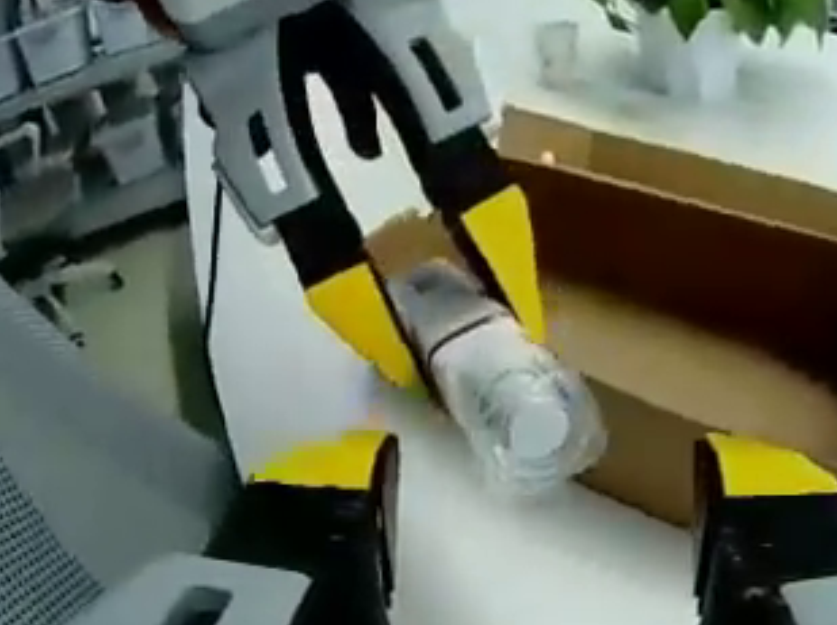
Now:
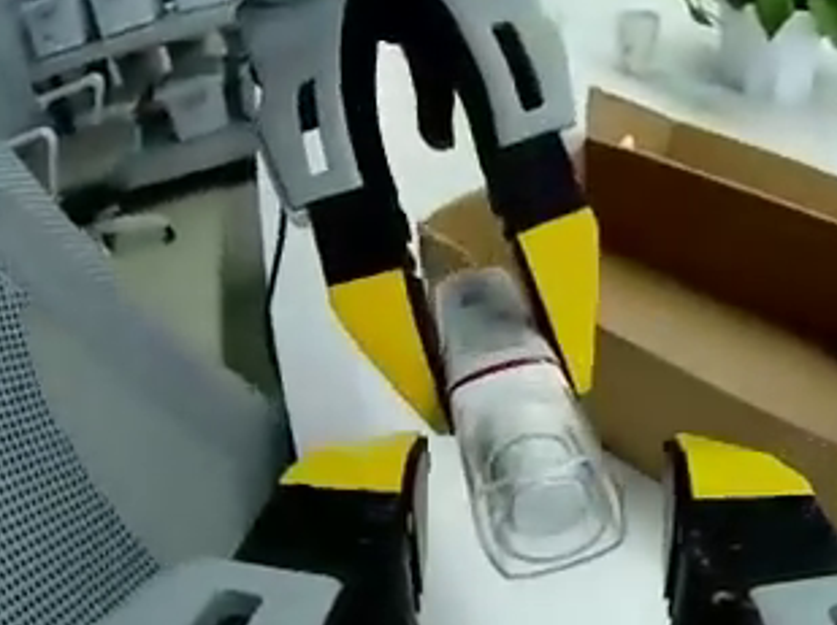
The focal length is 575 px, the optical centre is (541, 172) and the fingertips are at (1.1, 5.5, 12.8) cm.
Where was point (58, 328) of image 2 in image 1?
[1, 386]
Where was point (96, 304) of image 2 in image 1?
[36, 359]
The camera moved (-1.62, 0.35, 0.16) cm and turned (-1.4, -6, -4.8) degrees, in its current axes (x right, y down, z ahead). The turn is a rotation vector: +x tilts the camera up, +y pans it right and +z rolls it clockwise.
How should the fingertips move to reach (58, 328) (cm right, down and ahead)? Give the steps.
Same point in image 1: (1, 386)
Lens distortion: too large to triangulate
Estimated depth ≈ 17.3 cm
Right of the camera ≈ -20.5 cm
Down from the camera ≈ 6.6 cm
Offset = (right, down, depth) − fingertips = (-20.5, 6.6, 17.3) − (1.1, 5.5, 12.8) = (-21.6, 1.1, 4.5) cm
Would closing now pinch that exact spot? no
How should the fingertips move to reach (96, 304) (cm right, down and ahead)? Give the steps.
Same point in image 1: (36, 359)
Lens distortion: too large to triangulate
Estimated depth ≈ 20.1 cm
Right of the camera ≈ -20.5 cm
Down from the camera ≈ 6.1 cm
Offset = (right, down, depth) − fingertips = (-20.5, 6.1, 20.1) − (1.1, 5.5, 12.8) = (-21.6, 0.6, 7.3) cm
Would closing now pinch that exact spot? no
